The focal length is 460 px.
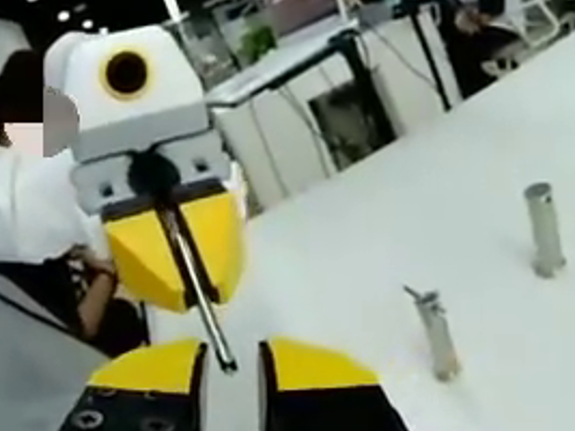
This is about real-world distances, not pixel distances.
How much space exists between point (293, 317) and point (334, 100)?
213.4cm

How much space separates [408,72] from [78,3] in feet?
14.136

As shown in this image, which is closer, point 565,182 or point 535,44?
point 565,182

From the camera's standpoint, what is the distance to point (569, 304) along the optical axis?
25.2 cm

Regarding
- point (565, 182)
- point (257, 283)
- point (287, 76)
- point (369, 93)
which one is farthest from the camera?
point (369, 93)

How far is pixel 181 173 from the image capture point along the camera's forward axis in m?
0.207

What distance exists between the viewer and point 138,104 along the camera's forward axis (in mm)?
217

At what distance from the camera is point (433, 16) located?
2.232 meters

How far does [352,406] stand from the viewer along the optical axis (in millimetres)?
83

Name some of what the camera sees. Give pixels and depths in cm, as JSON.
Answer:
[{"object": "held cotter pin", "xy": [201, 292], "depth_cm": 13.5}]

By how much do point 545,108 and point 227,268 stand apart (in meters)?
0.534

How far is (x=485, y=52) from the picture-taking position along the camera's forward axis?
223.1cm

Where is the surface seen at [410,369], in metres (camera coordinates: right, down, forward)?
(0.082, 0.102, 0.280)

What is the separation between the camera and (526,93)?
0.588 m

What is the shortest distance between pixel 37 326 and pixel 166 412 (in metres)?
0.306

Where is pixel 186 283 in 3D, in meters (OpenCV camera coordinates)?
(-0.030, 0.021, 0.135)

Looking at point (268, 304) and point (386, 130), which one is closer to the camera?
point (268, 304)

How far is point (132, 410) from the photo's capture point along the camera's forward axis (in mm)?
78
